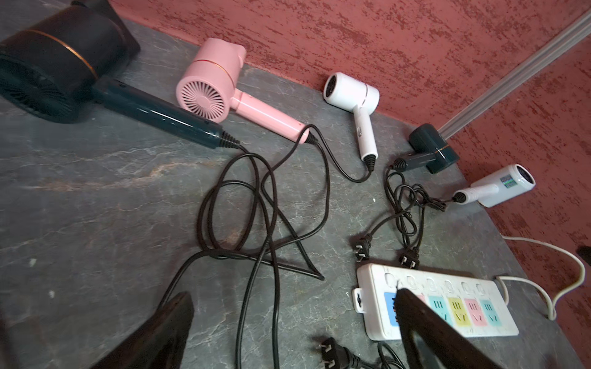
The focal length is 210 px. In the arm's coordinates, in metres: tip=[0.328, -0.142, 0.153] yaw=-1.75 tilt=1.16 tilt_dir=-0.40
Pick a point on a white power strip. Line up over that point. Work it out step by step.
White power strip: pixel (466, 301)
Spot straight below the gripper: (227, 326)
Error right in the image ≈ 0.352 m
Error up in the image ≈ 0.036 m
Image right, in the arm's axes = (cos(yaw), sin(yaw)) = (cos(-1.75), sin(-1.75)) = (-0.178, -0.984)
Image up, in the arm's axes = (-sin(yaw), cos(yaw)) = (0.984, -0.178)
Move = error right × image right + error up × image up = 0.352 × (-0.178, -0.984) + 0.036 × (0.984, -0.178) = (-0.027, -0.353) m
Target = tip + move = (0.328, -0.142) + (-0.027, -0.353) = (0.301, -0.495) m
Length of the move = √((-0.027)² + (-0.353)²) = 0.354 m
Lined up before moving (within 0.02 m)? 0.354 ≥ 0.02, so no
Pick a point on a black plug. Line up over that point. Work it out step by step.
Black plug: pixel (362, 252)
Spot straight below the gripper: (227, 326)
Error right in the image ≈ 0.171 m
Error up in the image ≈ 0.086 m
Image right, in the arm's axes = (cos(yaw), sin(yaw)) = (cos(-1.75), sin(-1.75)) = (-0.178, -0.984)
Image up, in the arm's axes = (-sin(yaw), cos(yaw)) = (0.984, -0.178)
Move = error right × image right + error up × image up = 0.171 × (-0.178, -0.984) + 0.086 × (0.984, -0.178) = (0.054, -0.184) m
Target = tip + move = (0.328, -0.142) + (0.054, -0.184) = (0.382, -0.326) m
Length of the move = √(0.054² + (-0.184)²) = 0.192 m
Lined up before moving (within 0.02 m)? 0.192 ≥ 0.02, so no
